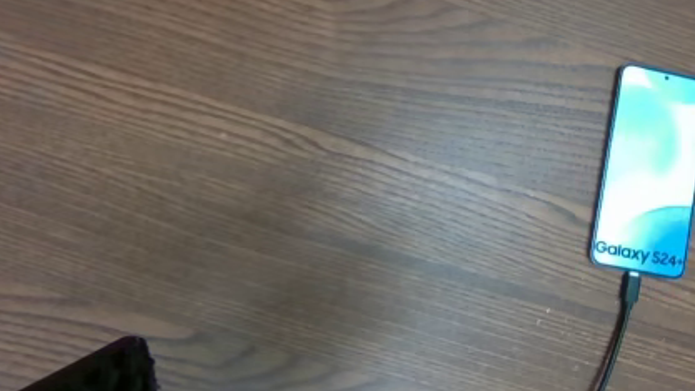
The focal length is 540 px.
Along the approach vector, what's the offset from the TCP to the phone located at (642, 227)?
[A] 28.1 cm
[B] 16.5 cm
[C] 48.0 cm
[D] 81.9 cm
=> [A]
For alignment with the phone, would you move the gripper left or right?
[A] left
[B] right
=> [B]
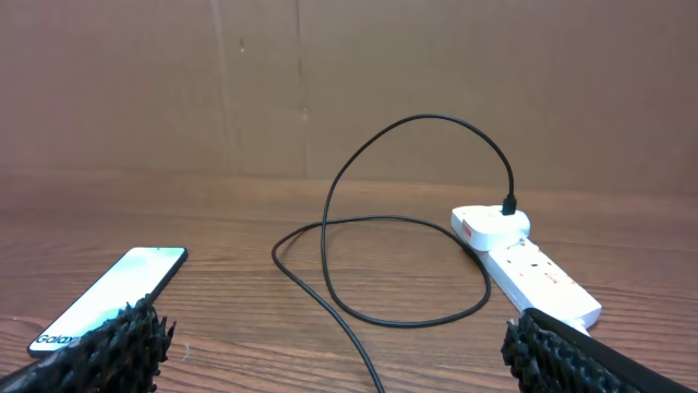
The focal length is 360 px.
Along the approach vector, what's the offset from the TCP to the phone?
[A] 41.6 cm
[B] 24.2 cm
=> [B]
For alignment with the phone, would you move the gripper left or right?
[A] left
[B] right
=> [A]
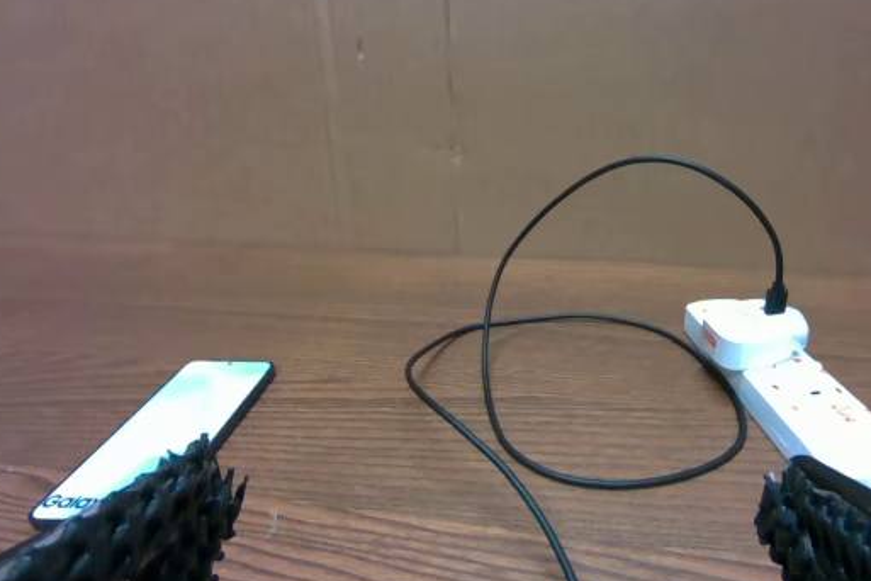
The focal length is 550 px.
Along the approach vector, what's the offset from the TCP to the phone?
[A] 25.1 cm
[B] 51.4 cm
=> [A]
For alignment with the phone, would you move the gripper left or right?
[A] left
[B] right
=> [A]
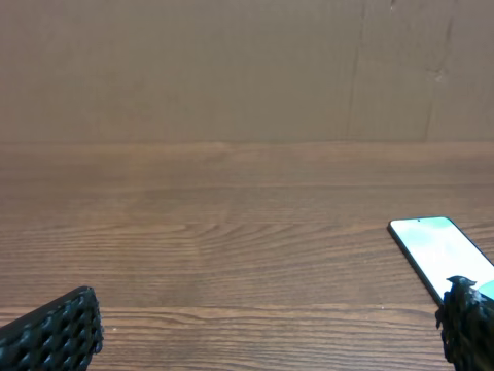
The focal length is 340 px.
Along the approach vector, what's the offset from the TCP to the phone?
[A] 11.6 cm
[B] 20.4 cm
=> [B]
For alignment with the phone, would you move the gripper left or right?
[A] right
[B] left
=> [A]
